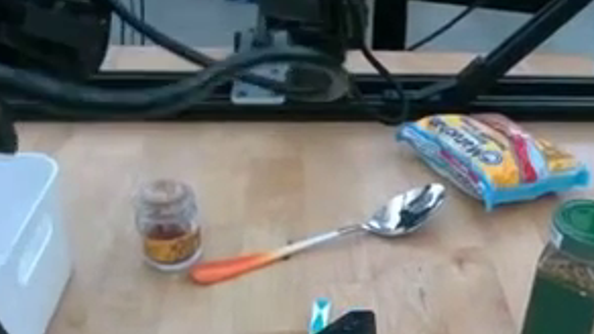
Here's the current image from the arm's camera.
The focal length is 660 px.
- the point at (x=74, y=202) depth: 56.4 centimetres
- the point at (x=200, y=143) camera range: 63.7 centimetres
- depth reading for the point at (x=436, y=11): 94.1 centimetres
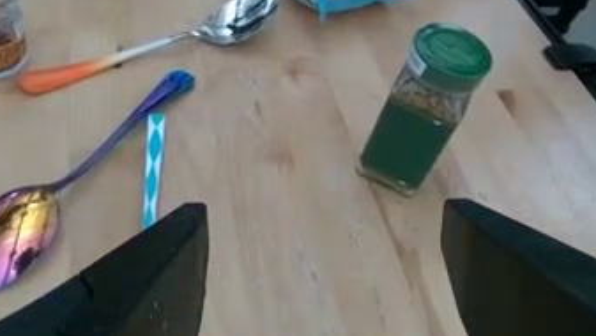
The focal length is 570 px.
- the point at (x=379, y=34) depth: 48.3 centimetres
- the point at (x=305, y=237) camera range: 34.7 centimetres
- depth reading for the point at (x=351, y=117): 41.6 centimetres
